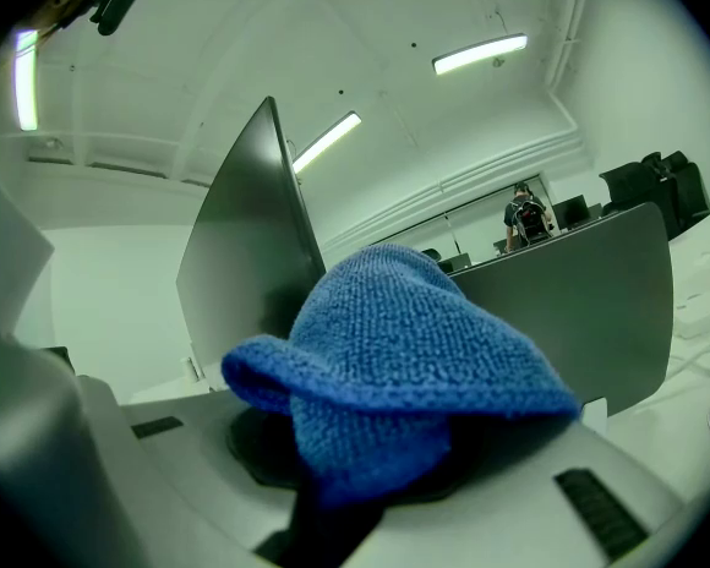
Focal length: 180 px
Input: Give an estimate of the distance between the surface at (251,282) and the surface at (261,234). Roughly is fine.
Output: Approximately 5 centimetres.
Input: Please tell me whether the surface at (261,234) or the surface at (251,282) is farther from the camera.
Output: The surface at (251,282).
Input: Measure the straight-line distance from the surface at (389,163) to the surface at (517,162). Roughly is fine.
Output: Approximately 203 centimetres.
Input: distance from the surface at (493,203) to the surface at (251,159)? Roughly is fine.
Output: Approximately 361 centimetres.
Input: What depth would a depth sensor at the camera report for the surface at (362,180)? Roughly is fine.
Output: Approximately 312 centimetres.
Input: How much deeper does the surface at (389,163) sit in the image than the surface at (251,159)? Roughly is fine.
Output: Approximately 268 centimetres.
